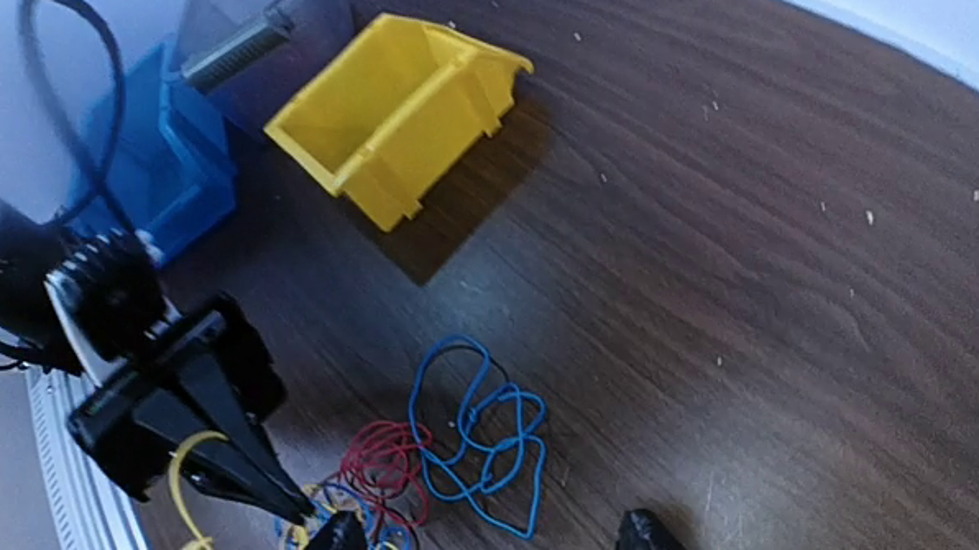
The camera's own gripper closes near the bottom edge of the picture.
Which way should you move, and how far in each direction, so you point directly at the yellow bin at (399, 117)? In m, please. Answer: Before approaching the yellow bin at (399, 117), the arm must first move 0.058 m to the left and 0.019 m up.
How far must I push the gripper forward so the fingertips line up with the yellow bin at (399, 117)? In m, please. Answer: Projected onto the approach axis, the distance from the fingertips to the yellow bin at (399, 117) comes to 0.302 m.
